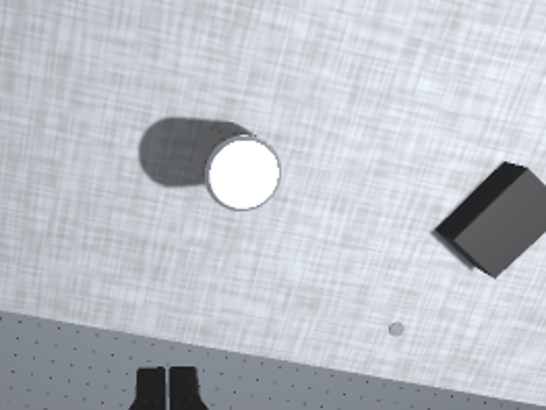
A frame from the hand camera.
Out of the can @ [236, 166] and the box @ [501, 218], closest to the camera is the can.
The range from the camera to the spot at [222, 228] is 573 mm.
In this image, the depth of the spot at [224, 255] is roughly 582 mm.
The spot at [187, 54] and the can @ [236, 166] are 157 mm apart.
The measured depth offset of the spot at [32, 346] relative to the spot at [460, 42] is 860 mm.
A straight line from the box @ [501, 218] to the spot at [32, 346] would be 1355 mm long.
